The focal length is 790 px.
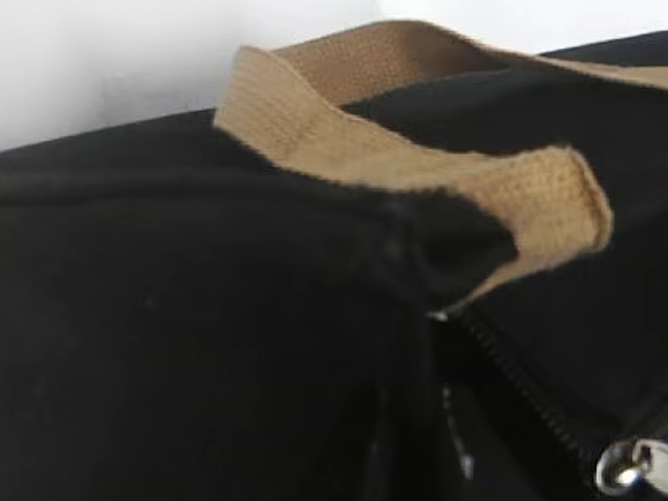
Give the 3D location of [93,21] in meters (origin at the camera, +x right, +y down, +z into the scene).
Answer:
(-0.090, -0.087, 0.309)

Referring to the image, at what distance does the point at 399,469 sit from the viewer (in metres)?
0.093

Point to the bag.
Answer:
[120,383]

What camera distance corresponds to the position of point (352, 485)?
0.087 m

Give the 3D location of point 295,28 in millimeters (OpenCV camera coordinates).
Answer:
(-17, -99, 357)

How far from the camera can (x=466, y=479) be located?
3.45 inches

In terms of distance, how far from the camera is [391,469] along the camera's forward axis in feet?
0.301

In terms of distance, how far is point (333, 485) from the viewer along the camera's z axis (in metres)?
0.088

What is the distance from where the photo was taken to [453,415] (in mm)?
102

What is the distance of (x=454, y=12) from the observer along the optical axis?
41.6cm

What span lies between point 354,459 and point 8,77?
0.245 m

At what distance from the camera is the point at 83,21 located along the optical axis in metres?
0.307

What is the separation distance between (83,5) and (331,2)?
114 mm
